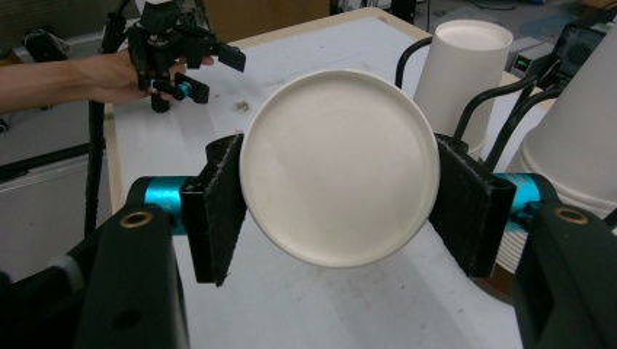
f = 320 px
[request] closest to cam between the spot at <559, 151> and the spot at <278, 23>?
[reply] The spot at <559, 151>
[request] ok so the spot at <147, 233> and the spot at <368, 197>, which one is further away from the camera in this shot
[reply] The spot at <368, 197>
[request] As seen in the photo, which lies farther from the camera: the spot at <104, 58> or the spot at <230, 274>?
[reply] The spot at <104, 58>
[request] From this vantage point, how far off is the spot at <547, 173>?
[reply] 7.4 inches
